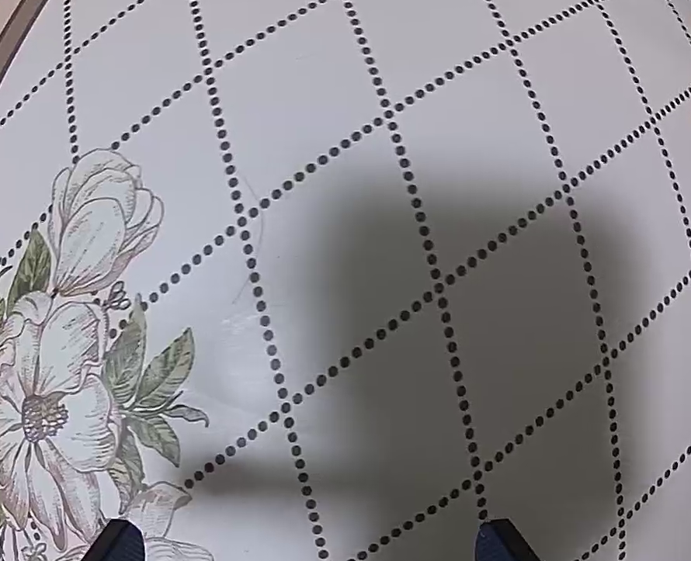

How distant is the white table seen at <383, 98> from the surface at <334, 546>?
approx 24.6 cm
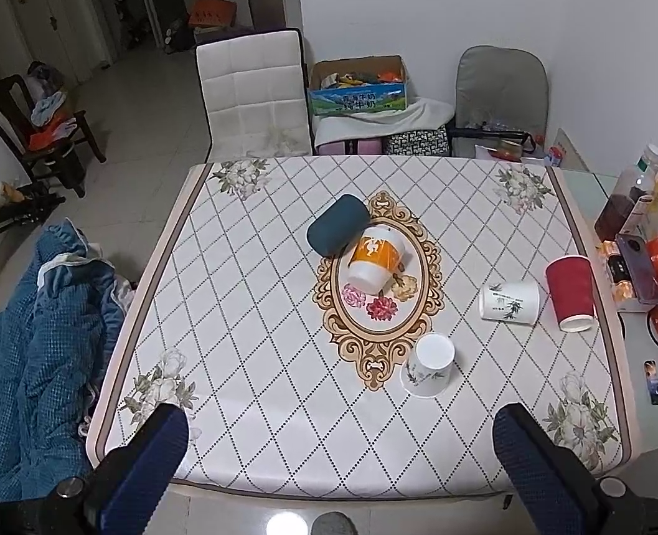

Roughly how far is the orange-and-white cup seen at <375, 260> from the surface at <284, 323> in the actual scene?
They're about 16.5 cm apart.
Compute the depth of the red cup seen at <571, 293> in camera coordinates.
49.8 cm from the camera.
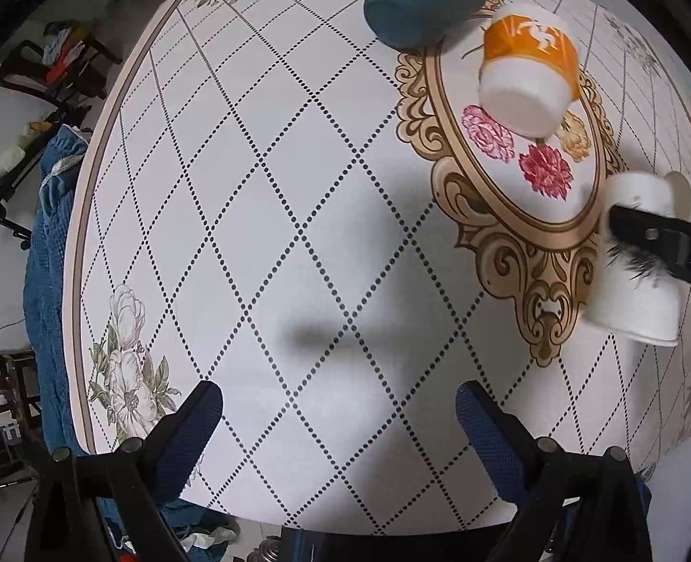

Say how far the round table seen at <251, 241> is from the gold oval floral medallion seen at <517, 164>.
They're about 30.1 cm apart.
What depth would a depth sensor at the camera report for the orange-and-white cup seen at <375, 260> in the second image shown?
55.4 cm or so.
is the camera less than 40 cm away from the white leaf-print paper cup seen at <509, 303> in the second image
no
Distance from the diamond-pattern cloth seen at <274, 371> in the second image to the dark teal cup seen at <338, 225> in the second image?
Approximately 25.1 cm.
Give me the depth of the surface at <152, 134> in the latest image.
That's 31.9 cm.
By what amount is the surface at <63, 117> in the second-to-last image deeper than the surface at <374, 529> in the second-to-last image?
79.8 cm farther.
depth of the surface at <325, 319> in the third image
Close to 27.7 cm.
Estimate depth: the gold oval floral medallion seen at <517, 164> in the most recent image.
Maybe 26.3 cm.
